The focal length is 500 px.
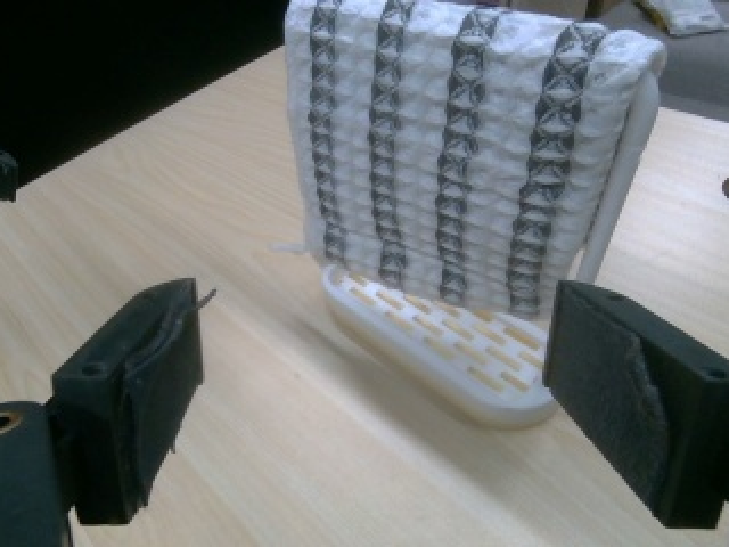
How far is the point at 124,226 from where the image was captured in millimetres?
424

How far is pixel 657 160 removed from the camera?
420 millimetres

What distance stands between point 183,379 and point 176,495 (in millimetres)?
220

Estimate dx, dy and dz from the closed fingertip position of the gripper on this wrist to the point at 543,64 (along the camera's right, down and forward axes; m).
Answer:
(0.055, -0.071, 0.044)

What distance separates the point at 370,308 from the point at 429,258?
0.084 metres

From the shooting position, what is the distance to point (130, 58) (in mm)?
1090

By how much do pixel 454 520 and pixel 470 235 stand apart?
0.462ft

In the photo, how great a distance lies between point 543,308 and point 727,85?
6.057 feet

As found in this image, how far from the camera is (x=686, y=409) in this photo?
70mm

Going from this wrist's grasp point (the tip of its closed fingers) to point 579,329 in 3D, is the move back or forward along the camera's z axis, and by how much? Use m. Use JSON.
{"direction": "back", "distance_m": 0.022}

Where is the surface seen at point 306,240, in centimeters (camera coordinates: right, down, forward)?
(-3.3, -1.9, 28.0)

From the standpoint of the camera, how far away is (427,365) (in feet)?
0.929

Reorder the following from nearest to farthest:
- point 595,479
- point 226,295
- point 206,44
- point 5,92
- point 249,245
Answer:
point 595,479, point 226,295, point 249,245, point 5,92, point 206,44

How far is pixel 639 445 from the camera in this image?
7.8cm

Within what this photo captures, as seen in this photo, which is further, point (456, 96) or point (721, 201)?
point (721, 201)

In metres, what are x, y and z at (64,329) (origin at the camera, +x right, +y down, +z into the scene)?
(-0.222, 0.041, 0.350)

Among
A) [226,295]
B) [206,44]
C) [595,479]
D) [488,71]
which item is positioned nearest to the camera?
[488,71]

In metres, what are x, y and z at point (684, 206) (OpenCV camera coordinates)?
(0.234, -0.049, 0.381)

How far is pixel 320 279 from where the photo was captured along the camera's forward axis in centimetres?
36.2

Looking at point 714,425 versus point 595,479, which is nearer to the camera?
point 714,425

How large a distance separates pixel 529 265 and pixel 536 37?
8.9 centimetres

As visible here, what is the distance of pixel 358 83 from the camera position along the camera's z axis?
0.671 ft

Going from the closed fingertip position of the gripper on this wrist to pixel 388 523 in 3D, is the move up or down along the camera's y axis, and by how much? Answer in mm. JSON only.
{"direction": "down", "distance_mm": 118}

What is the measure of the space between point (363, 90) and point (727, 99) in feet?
5.952

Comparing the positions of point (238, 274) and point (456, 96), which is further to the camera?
point (238, 274)

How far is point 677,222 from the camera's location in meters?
0.371

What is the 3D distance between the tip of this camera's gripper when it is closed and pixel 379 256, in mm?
148
